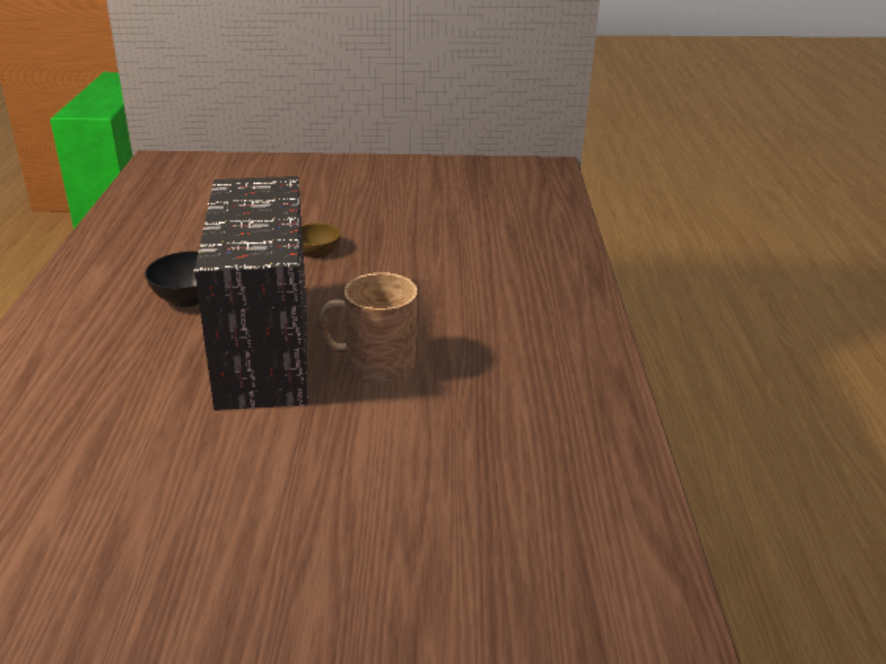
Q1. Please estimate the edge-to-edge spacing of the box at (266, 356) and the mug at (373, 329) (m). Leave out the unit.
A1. 0.016

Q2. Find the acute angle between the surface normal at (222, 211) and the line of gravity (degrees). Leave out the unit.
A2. 0

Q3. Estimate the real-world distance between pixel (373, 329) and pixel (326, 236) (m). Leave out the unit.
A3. 0.364

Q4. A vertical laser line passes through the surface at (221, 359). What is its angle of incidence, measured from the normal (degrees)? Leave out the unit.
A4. 90

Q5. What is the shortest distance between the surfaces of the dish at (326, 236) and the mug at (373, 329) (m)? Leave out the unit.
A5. 0.228

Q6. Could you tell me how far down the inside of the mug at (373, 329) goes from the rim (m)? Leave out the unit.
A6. 0.098

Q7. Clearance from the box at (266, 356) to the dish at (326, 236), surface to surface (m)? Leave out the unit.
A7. 0.102

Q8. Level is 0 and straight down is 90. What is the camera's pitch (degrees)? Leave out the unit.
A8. 33

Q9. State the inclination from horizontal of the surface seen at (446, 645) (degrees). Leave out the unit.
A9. 0

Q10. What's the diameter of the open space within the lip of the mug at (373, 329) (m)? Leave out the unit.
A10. 0.076

